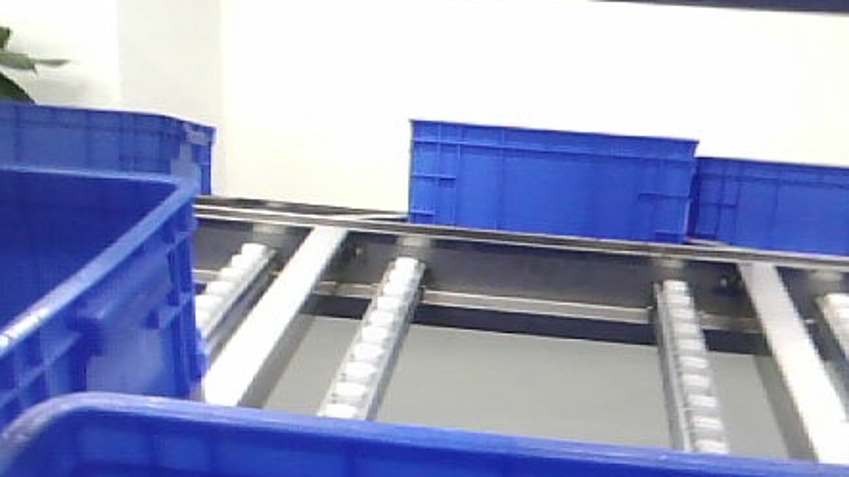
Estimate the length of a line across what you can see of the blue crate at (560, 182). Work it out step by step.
Physical size ≈ 38.3 cm
Edge pixels: (411, 172), (690, 192)
Size in the image = sqrt((690 - 411)^2 + (192 - 172)^2) = 280 px
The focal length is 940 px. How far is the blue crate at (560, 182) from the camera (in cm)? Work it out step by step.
Distance from the camera = focal length * physical size / size in the image = 940 * 38.3 / 280 = 128.6 cm
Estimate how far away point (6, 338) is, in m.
0.466
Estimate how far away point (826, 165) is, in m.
1.507
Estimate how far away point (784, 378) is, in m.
0.789
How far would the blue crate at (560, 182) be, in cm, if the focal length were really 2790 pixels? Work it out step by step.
Distance from the camera = focal length * physical size / size in the image = 2790 * 38.3 / 280 = 381.6 cm
